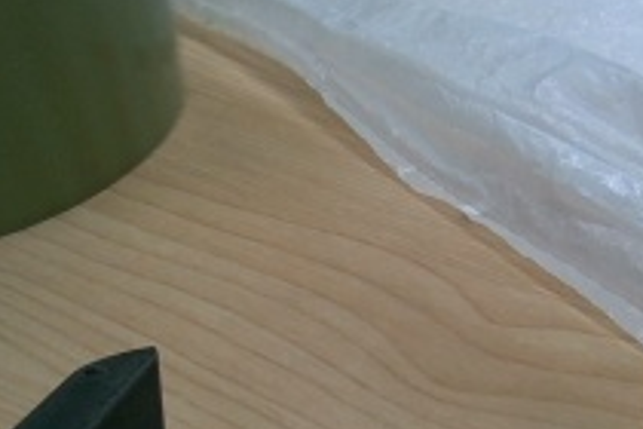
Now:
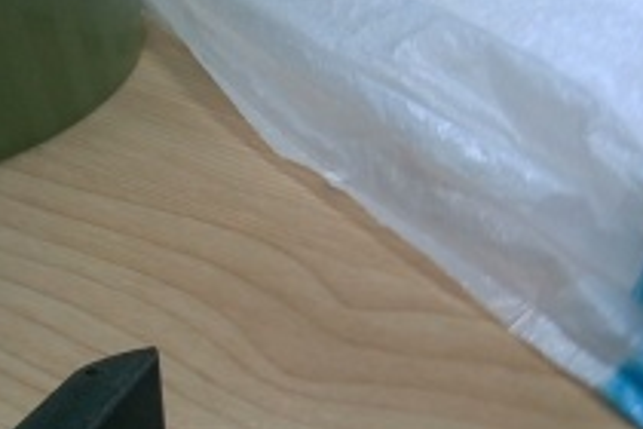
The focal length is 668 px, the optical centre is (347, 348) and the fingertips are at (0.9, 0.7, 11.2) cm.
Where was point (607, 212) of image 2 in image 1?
out of view
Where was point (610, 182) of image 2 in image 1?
out of view
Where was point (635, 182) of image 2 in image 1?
out of view
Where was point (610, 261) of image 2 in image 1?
out of view
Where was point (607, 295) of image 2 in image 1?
out of view
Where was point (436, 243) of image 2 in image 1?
[578, 274]
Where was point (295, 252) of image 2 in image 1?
[439, 270]
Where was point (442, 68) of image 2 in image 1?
[583, 105]
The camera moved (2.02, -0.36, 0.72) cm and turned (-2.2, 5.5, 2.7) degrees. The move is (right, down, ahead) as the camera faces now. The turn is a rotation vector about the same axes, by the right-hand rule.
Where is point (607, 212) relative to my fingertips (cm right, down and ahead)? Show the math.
Match in image 1: out of view, so can't triangulate
Estimated depth: about 17.5 cm
Right of the camera = (x - centre x) * depth / focal length = (607 - 347) * 17.5 / 668 = 6.8 cm
Down from the camera = (y - centre y) * depth / focal length = (212 - 348) * 17.5 / 668 = -3.6 cm
From the fingertips = (right, down, depth) - fingertips = (6.8, -3.6, 17.5) - (0.9, 0.7, 11.2) = (5.9, -4.3, 6.3) cm
If I closed now, would that point be between the fingertips? no
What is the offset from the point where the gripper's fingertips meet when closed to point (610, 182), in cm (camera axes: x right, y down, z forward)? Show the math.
Match in image 1: out of view, so can't triangulate
Estimated depth: about 17.9 cm
Right of the camera = (x - centre x) * depth / focal length = (610 - 347) * 17.9 / 668 = 7.0 cm
Down from the camera = (y - centre y) * depth / focal length = (182 - 348) * 17.9 / 668 = -4.4 cm
From the fingertips = (right, down, depth) - fingertips = (7.0, -4.4, 17.9) - (0.9, 0.7, 11.2) = (6.1, -5.1, 6.7) cm
If I closed now, would that point be between the fingertips? no
